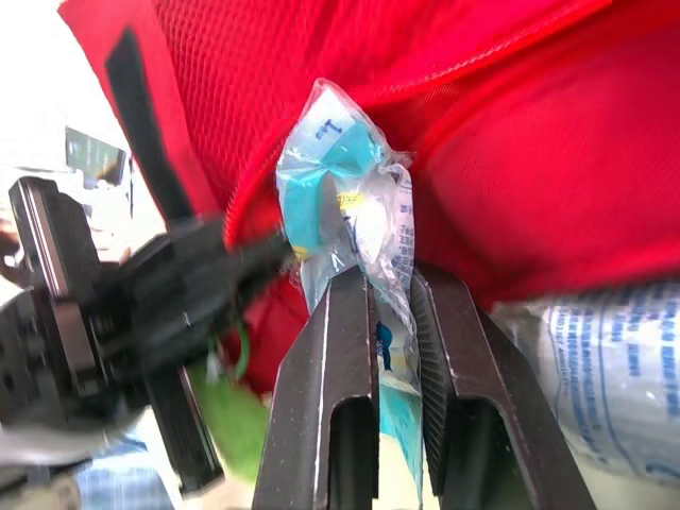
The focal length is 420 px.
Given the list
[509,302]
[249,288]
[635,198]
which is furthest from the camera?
[249,288]

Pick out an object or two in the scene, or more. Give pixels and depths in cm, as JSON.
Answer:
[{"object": "blue-and-white packet", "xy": [345, 202], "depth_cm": 8.6}]

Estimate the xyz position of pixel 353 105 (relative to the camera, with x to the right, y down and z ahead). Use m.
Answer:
(0.002, -0.026, 0.075)

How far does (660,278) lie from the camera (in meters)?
0.07

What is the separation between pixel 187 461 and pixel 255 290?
0.06m

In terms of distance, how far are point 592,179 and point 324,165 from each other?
4.8 centimetres

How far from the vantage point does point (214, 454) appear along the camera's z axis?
132 mm

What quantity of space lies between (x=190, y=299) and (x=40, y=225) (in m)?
0.05

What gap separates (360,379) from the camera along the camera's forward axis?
0.198 feet

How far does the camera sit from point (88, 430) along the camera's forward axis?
0.414ft

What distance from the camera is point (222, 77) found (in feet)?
0.37

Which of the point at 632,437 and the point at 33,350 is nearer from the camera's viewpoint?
the point at 632,437

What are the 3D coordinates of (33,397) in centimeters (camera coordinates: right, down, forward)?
(-8.6, 4.1, 11.4)

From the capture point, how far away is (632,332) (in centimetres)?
6.7

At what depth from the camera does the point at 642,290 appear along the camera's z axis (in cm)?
6.9

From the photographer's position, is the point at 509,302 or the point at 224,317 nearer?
the point at 509,302

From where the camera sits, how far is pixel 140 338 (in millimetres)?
122
